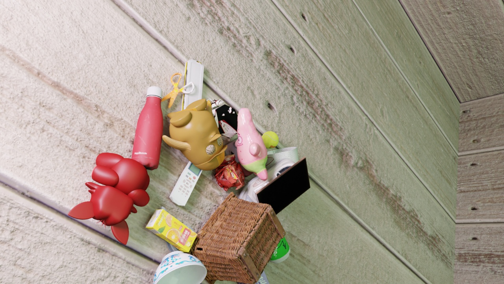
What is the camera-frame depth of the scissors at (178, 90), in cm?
111.0
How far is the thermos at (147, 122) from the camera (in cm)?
100.7
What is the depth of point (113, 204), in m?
0.825
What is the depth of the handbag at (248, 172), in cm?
125.1
